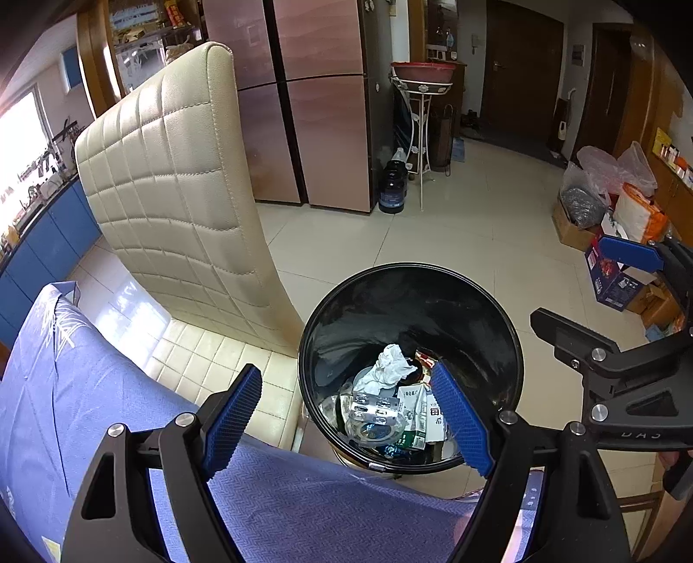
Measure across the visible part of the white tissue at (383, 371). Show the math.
True size ~ 9.1 cm
Edges: (358, 391), (403, 356)
Apparent size = sqrt((403 - 358)**2 + (391 - 356)**2) = 57 px
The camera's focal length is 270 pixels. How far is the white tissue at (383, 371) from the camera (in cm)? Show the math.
Distance = focal length * true size / apparent size = 270 * 9.1 / 57 = 43.1 cm
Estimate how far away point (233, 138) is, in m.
0.197
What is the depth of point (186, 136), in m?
0.179
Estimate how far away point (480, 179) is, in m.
1.771
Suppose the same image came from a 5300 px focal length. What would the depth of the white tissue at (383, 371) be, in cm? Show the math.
Distance = focal length * true size / apparent size = 5300 * 9.1 / 57 = 846.1 cm
